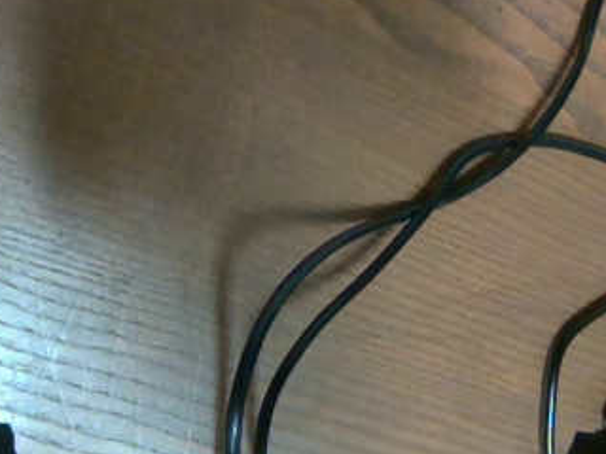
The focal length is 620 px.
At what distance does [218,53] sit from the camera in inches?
7.87

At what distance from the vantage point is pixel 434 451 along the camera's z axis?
249 millimetres

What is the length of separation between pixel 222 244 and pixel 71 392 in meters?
0.07

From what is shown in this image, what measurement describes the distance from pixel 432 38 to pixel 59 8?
0.12 metres

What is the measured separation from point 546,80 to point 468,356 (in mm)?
112

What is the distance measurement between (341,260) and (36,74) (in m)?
0.12

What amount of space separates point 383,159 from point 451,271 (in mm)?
53

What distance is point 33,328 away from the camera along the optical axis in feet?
0.64

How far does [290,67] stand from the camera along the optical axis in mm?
208

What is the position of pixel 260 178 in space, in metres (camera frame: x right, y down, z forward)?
(-0.015, -0.016, 0.210)

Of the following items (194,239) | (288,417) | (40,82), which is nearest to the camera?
(40,82)

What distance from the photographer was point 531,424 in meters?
0.26

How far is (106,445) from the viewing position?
0.21m

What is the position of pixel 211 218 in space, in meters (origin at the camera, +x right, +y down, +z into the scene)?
(-0.031, -0.003, 0.207)

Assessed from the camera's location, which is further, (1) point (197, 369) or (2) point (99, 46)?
(1) point (197, 369)

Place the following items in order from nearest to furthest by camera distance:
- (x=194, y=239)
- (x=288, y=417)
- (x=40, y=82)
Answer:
(x=40, y=82) < (x=194, y=239) < (x=288, y=417)

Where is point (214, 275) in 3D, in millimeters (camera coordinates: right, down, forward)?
(-30, 17, 210)

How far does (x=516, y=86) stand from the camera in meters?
0.23

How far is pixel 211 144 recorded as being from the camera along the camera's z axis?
203 millimetres

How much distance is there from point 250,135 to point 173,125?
26 millimetres

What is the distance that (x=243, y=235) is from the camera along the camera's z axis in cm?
21.1

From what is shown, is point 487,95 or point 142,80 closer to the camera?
point 142,80
